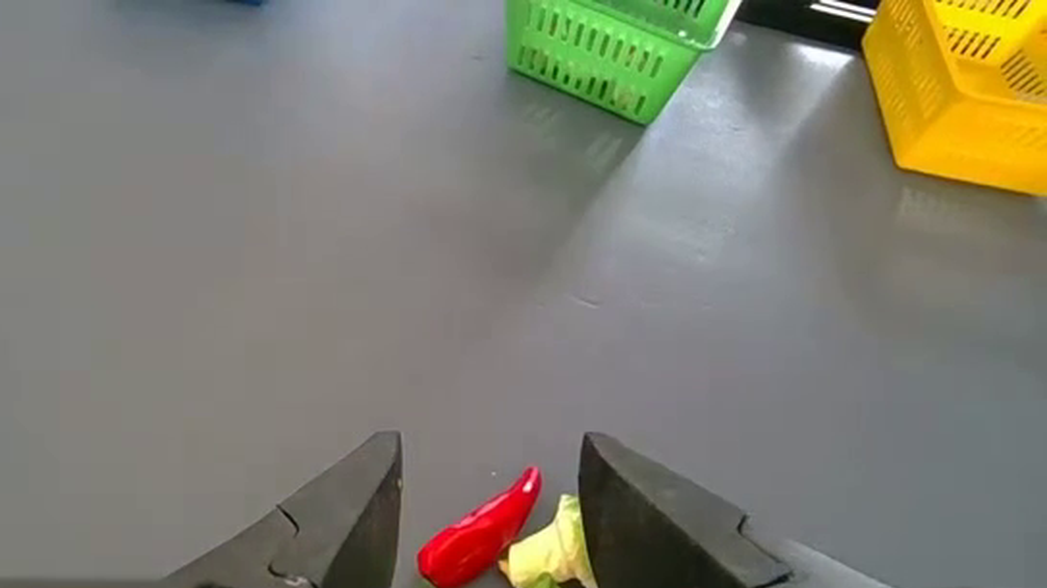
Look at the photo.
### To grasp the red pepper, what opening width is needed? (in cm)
1.5

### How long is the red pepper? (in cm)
4.5

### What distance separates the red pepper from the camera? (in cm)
18.5

